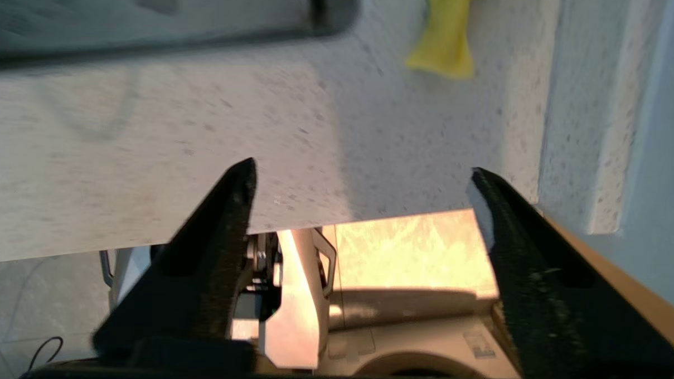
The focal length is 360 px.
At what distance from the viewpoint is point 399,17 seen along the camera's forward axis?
185 millimetres

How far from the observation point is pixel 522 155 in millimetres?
212

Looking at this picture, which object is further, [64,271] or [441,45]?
[64,271]

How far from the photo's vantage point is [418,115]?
202mm

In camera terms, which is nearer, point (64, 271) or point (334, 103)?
point (334, 103)

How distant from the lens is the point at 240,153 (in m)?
0.200

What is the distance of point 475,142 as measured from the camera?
8.21 inches

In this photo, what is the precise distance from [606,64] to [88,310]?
137.2cm

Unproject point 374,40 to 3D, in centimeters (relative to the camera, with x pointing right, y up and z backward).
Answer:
(1.9, 7.7, -18.8)

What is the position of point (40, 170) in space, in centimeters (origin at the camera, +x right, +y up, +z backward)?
(-16.2, 1.1, -19.2)

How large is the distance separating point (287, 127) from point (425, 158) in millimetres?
80

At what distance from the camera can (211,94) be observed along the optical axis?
0.619ft

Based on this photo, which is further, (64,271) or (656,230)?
(64,271)

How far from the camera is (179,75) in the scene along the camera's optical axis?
0.184m

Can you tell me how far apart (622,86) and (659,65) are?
15mm

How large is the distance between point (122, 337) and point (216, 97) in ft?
0.493

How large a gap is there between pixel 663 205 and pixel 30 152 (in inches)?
12.69

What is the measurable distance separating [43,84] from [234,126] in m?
0.098

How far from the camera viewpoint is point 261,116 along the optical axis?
195mm

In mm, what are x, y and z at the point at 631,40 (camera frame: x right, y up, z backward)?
(143, 72, -175)

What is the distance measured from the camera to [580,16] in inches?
7.17
